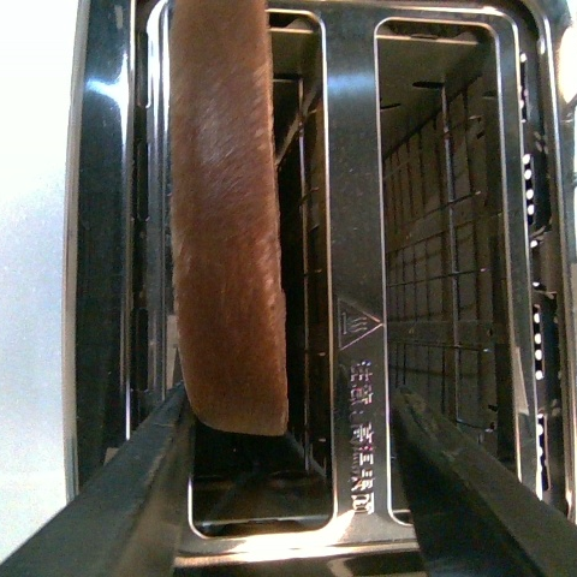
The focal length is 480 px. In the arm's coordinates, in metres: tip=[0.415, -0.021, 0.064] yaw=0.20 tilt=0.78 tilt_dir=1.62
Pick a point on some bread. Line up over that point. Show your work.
Bread: at (225, 216)
Spot straight below the gripper: (293, 401)
Error right in the image ≈ -0.017 m
Error up in the image ≈ 0.031 m
Image right, in the arm's axes = (cos(yaw), sin(yaw)) = (cos(0.20), sin(0.20)) = (0.980, 0.199)
Image up, in the arm's axes = (-sin(yaw), cos(yaw)) = (-0.199, 0.980)
Move = error right × image right + error up × image up = -0.017 × (0.980, 0.199) + 0.031 × (-0.199, 0.980) = (-0.023, 0.027) m
Goal = tip + move = (0.415, -0.021) + (-0.023, 0.027) = (0.392, 0.006) m
Length of the move = √((-0.023)² + 0.027²) = 0.035 m
Lined up before moving (within 0.02 m)? 0.035 ≥ 0.02, so no
